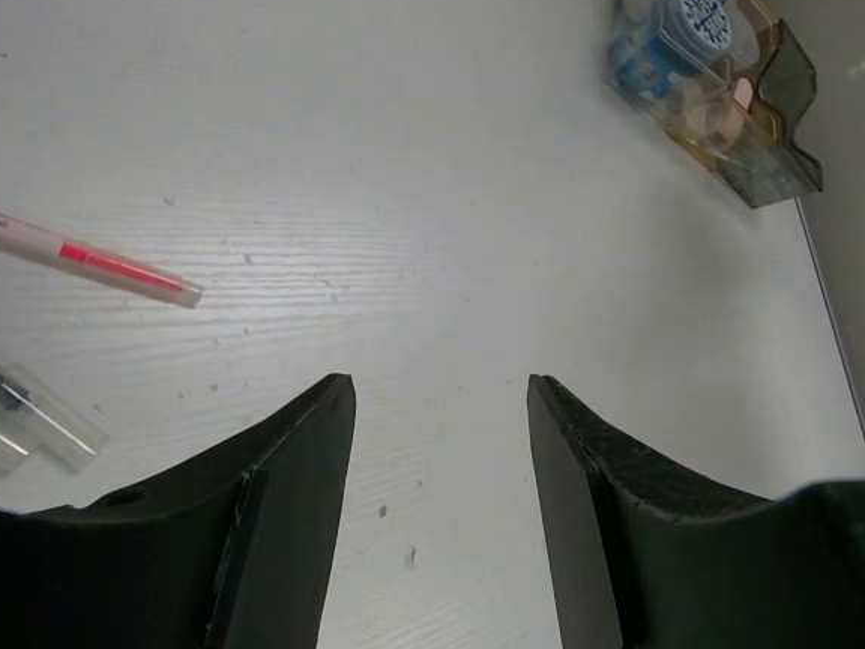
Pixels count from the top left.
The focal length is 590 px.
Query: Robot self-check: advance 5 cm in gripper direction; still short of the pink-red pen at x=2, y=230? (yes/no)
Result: yes
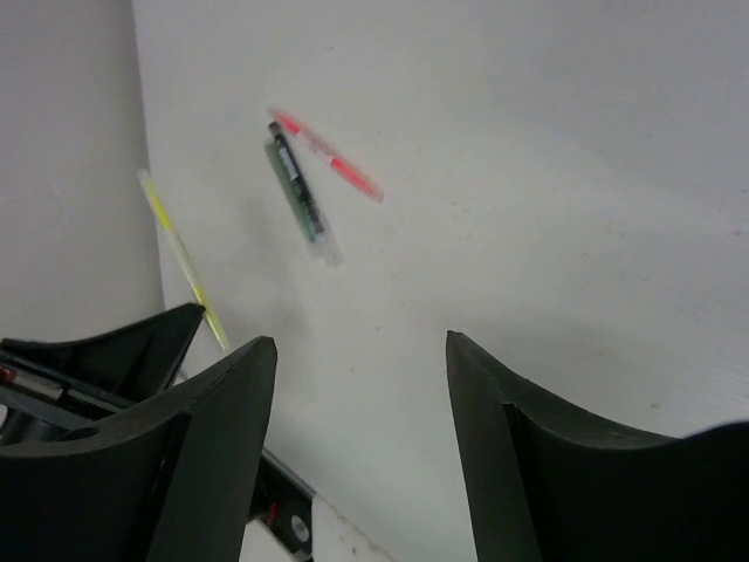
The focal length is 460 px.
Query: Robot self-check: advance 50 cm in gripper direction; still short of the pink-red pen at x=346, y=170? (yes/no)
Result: no
